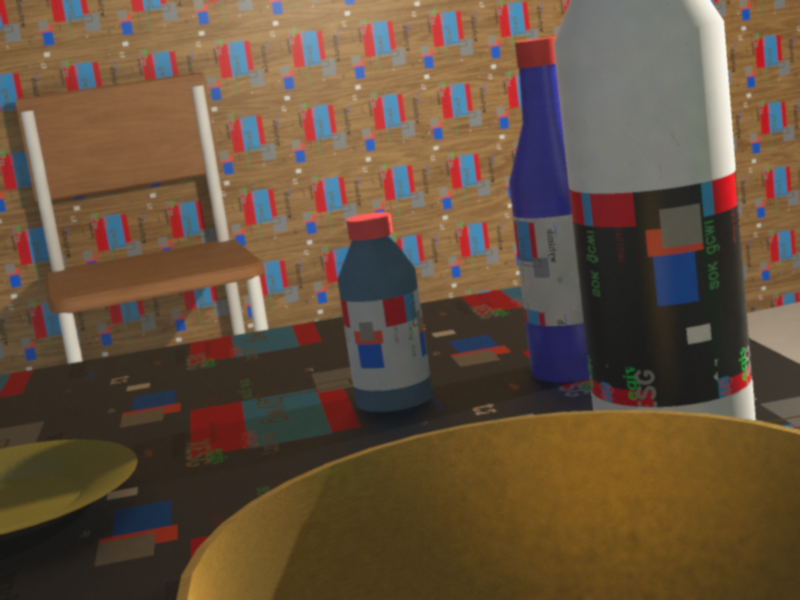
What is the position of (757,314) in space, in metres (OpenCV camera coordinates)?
(0.969, 0.039, 3.408)

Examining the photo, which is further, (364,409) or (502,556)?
(364,409)

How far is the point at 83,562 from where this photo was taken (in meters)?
0.667

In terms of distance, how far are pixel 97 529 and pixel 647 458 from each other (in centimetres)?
38.9

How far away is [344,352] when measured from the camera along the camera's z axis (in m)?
1.027

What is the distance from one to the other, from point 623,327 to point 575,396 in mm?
177

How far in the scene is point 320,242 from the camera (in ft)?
10.064

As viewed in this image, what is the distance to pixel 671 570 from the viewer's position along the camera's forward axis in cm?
43.5

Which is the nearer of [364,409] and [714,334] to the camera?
[714,334]

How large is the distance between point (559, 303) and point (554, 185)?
0.081 m

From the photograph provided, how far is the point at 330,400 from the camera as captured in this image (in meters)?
0.899

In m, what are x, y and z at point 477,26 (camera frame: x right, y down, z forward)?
(0.190, -0.671, 3.085)

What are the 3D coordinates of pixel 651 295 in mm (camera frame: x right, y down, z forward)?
(130, -2, 648)

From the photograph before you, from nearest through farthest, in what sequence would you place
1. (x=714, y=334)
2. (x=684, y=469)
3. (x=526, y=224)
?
(x=684, y=469), (x=714, y=334), (x=526, y=224)

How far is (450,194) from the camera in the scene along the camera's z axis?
313.9 centimetres

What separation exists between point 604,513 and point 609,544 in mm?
12

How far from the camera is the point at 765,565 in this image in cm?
41.0

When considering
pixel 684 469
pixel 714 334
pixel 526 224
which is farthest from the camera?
pixel 526 224

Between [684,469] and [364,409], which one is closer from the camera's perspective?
[684,469]

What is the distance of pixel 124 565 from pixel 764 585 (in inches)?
14.23

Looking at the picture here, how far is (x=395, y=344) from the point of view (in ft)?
2.772

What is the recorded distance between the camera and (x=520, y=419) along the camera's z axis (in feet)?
1.436
